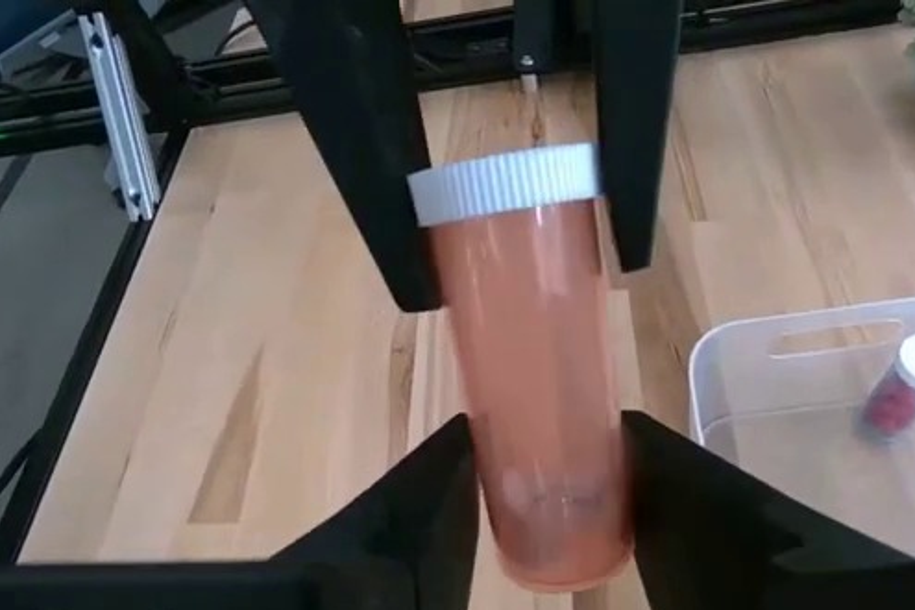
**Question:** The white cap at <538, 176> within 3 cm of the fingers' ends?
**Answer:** no

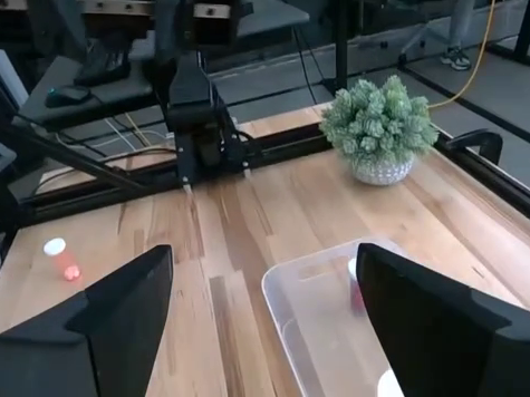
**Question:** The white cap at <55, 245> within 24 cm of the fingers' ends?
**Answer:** no

